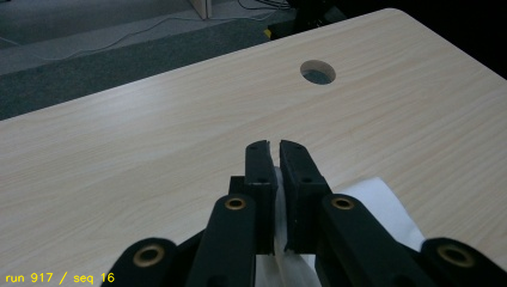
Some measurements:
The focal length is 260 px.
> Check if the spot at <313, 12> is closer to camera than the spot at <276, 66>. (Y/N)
N
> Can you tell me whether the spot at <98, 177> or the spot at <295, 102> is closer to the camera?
the spot at <98, 177>
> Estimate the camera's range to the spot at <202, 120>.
29.5 cm
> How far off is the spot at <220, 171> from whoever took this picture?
26.1 cm
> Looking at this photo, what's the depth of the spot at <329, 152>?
28.4 cm
